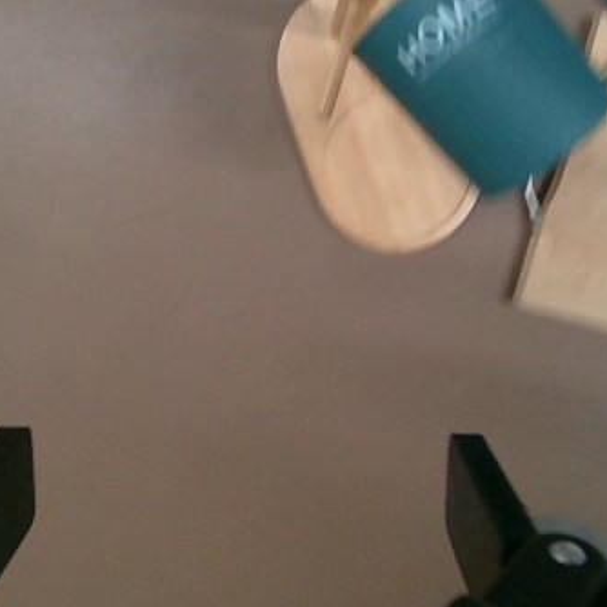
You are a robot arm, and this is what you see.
**Question:** How much reach is still needed along the approach axis to get level with the cup located at (484, 64), in millimeters?
**Answer:** About 132 mm along the axis.

**Question:** image from the wrist: is it up or down to get on the cup located at (484, 64)
**Answer:** Nudge it up.

**Question:** how far left or right do the fingers have to go to be in line with the cup located at (484, 64)
Use millimeters.
**Answer:** Best guess: 91 mm right.

